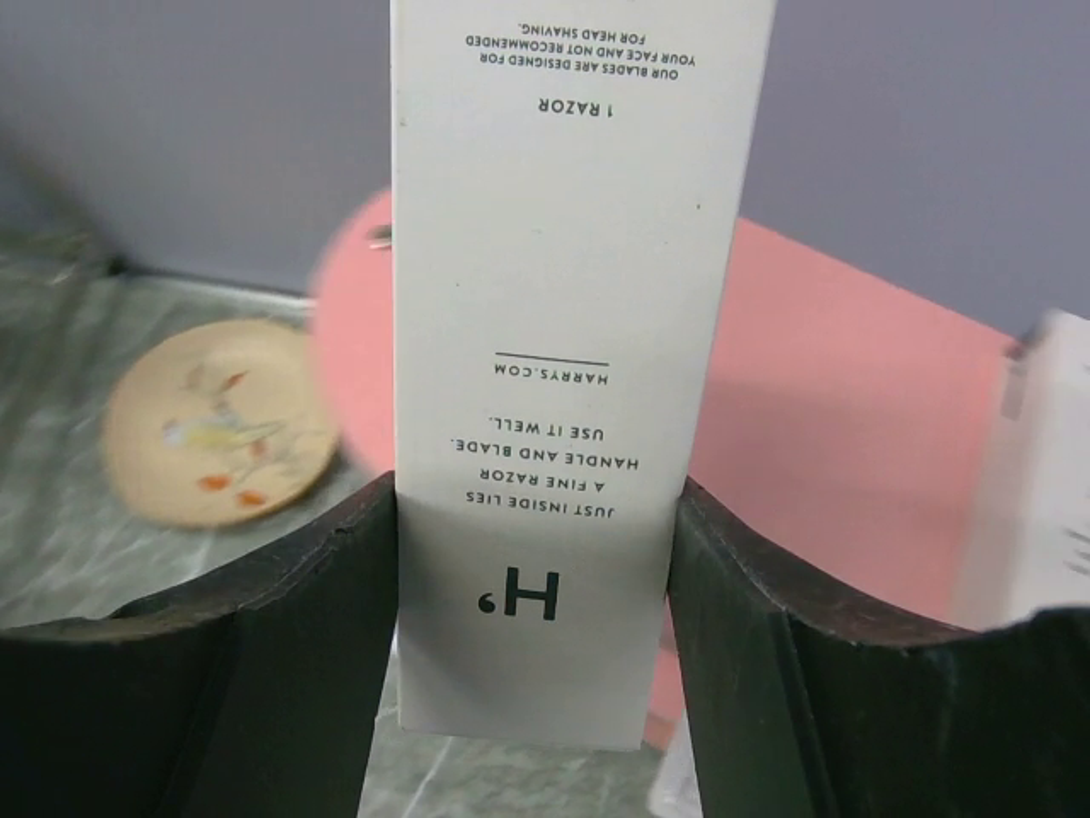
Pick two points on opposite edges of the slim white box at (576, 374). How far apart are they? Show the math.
Physical size ≈ 5.5 cm
Edges: (395, 374), (705, 374)
Size in pixels = 705 - 395 = 310 px
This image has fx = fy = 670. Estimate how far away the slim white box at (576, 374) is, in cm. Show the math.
Depth = focal length × physical size / size in pixels = 670 × 5.5 / 310 = 11.9 cm
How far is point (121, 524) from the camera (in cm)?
56.0
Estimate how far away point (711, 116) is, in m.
0.102
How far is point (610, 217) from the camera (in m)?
0.109
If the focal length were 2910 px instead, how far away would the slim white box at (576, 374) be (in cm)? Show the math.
Depth = focal length × physical size / size in pixels = 2910 × 5.5 / 310 = 51.6 cm
